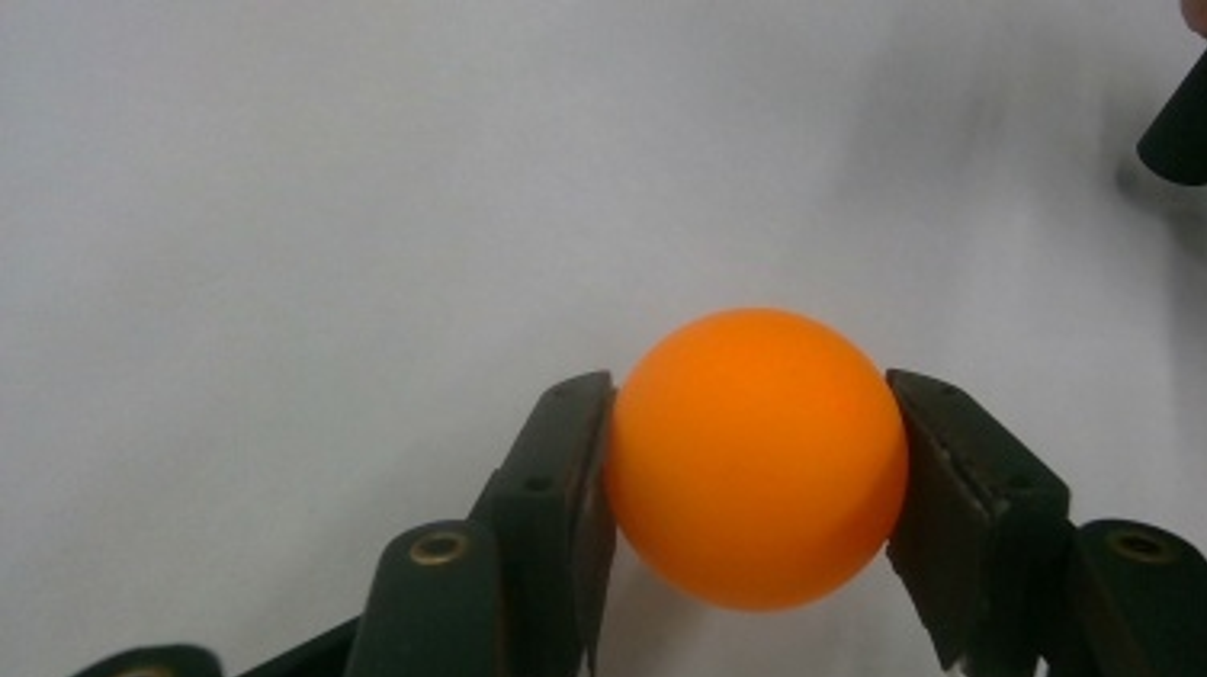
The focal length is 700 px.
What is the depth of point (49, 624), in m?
0.108
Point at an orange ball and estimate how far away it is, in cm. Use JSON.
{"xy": [759, 441], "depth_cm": 6.9}
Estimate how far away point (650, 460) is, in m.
0.075
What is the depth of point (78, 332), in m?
0.132
